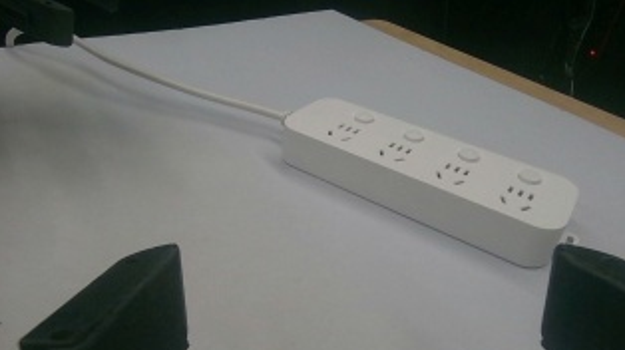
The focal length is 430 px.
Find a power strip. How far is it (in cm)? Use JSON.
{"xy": [502, 203], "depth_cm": 25.5}
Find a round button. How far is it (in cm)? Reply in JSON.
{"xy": [530, 177], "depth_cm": 27.5}
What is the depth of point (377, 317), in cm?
22.3
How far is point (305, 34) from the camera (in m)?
0.581
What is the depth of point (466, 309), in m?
0.231
